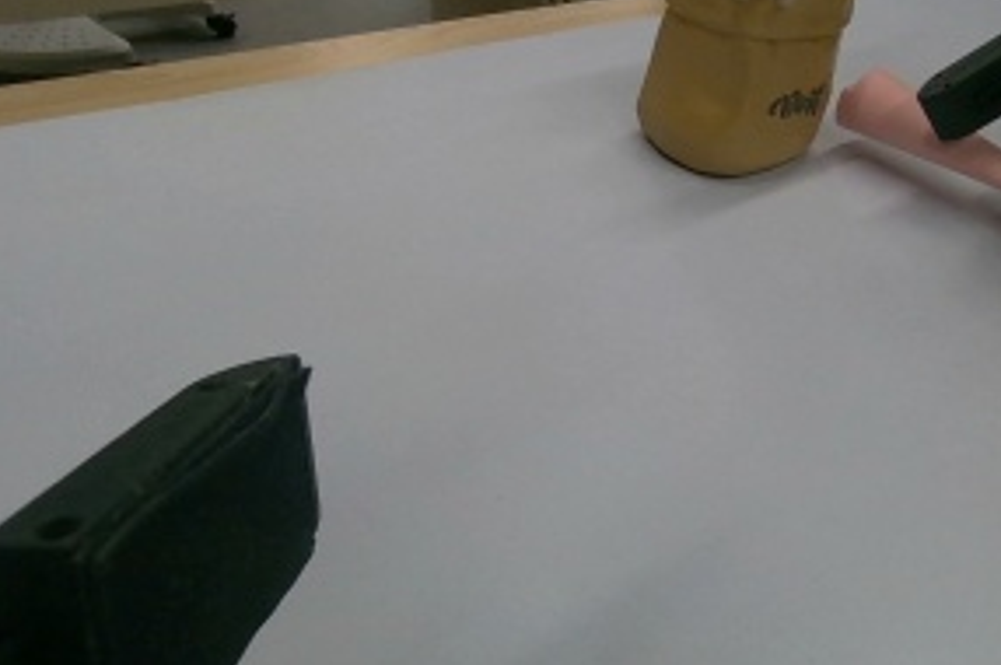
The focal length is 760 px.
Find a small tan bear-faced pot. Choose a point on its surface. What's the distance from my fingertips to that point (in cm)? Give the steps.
Where the fingertips would meet: at (660, 386), depth ~ 11.4 cm
Small tan bear-faced pot: at (736, 85), depth ~ 30.1 cm
Forward = object depth - fingertip depth = 30.1 - 11.4 = 18.7 cm
Right of the fingertips ~ 4.6 cm
Down from the fingertips ~ -10.7 cm
Straight-line distance = sqrt(forward**2 + right**2 + down**2) = sqrt(18.7**2 + 4.6**2 + (-10.7)**2) = 22.0 cm
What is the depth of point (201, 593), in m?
0.064
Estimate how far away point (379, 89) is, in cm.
36.8
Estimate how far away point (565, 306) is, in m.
0.252
